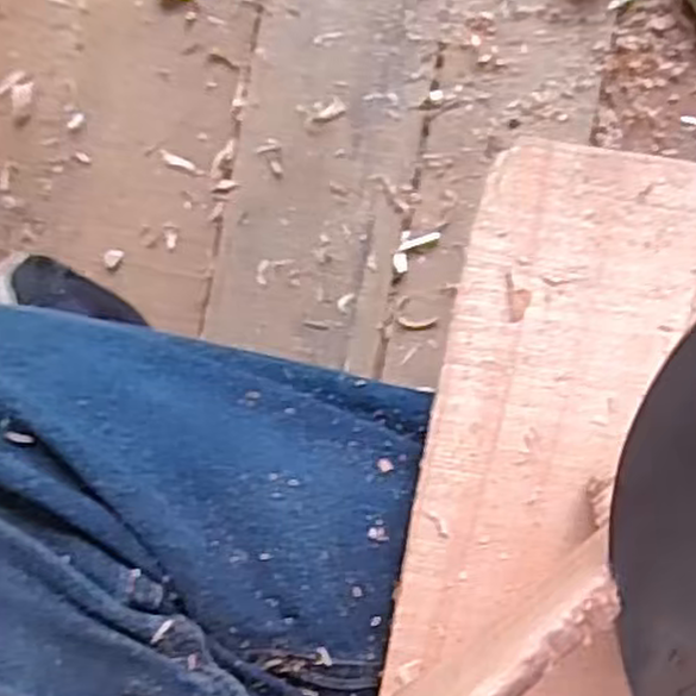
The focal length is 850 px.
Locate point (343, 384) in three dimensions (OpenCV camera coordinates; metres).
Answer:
(0.000, 0.015, 0.328)

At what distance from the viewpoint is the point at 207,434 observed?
277mm

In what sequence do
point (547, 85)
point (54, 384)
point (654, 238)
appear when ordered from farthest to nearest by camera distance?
point (547, 85)
point (654, 238)
point (54, 384)

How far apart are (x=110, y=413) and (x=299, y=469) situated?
0.189ft

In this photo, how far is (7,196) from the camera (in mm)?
483

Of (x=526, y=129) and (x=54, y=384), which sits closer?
(x=54, y=384)

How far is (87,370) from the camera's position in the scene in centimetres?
27.3

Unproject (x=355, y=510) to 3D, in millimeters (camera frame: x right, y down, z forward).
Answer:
(3, 55, 284)

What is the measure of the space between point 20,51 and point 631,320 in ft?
1.133

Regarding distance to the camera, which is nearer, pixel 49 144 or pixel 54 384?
pixel 54 384

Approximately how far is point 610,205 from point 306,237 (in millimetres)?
202

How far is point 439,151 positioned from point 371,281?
76 mm

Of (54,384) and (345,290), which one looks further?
(345,290)

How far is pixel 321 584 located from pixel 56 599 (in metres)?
0.073

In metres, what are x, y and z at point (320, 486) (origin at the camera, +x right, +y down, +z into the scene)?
(-0.008, 0.046, 0.281)

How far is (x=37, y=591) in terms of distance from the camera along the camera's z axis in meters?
0.236

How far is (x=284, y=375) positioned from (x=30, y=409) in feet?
0.317

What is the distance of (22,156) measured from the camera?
48.3cm

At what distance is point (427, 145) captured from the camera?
0.463 meters

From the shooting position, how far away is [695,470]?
0.499 ft

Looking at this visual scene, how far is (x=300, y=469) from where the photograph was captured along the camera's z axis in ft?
0.924

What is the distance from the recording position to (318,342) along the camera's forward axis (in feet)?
1.519

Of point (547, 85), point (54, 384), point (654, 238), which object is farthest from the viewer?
point (547, 85)
